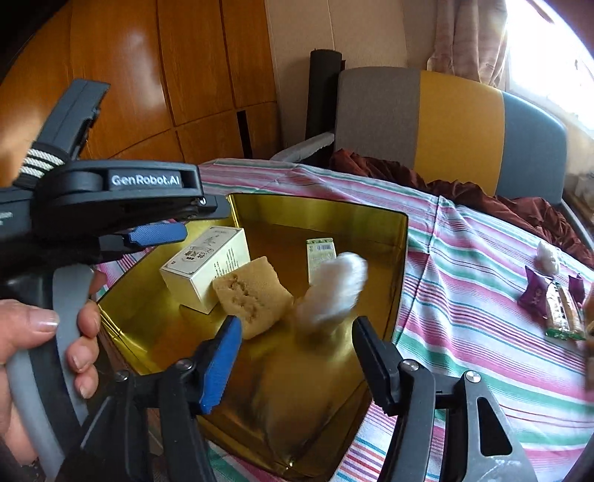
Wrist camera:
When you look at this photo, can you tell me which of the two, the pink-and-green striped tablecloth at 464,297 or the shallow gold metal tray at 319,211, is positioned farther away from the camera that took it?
the shallow gold metal tray

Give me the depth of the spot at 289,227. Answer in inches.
13.6 in

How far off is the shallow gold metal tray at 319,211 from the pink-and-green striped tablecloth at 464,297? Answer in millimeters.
219 mm

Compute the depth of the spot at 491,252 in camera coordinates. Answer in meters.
0.252 m

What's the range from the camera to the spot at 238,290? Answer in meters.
0.205 m

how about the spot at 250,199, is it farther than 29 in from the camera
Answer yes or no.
no

